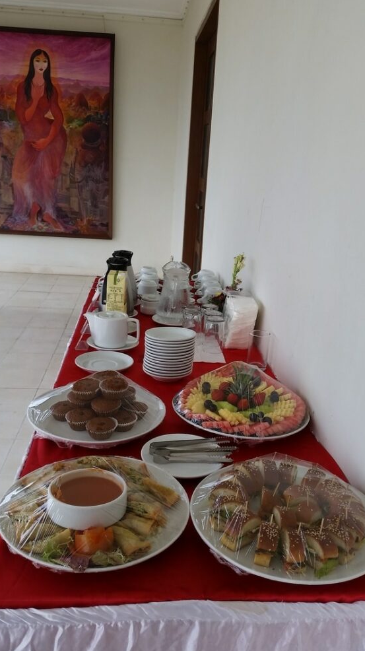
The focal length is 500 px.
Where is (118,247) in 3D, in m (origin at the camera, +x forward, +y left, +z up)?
(5.59, 0.71, 0.86)

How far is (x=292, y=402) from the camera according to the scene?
1.20 m

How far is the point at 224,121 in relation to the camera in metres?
2.64

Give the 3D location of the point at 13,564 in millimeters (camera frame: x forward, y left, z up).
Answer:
(714, 241, -341)

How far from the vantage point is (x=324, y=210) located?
1187mm

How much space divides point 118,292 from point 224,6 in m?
1.82

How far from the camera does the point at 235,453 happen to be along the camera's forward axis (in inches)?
41.1

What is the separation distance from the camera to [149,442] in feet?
3.36

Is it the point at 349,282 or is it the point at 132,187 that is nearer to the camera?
the point at 349,282

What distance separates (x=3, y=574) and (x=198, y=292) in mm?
1735

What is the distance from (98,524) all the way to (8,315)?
3.56 m

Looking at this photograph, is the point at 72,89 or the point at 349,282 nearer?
the point at 349,282

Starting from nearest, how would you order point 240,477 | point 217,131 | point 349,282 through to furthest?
point 240,477 < point 349,282 < point 217,131

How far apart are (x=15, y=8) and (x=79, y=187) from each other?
1748 mm

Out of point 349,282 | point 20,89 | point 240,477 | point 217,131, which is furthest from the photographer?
point 20,89

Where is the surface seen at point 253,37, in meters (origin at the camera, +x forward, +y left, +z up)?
(2.01, -0.29, 1.15)

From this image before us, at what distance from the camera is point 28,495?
797 millimetres

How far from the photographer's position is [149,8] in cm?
478

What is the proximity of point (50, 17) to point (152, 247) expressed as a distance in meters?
2.44

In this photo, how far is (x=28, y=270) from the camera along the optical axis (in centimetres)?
556

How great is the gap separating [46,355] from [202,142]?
216 centimetres

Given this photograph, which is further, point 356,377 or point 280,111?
point 280,111

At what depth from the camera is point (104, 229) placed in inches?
214
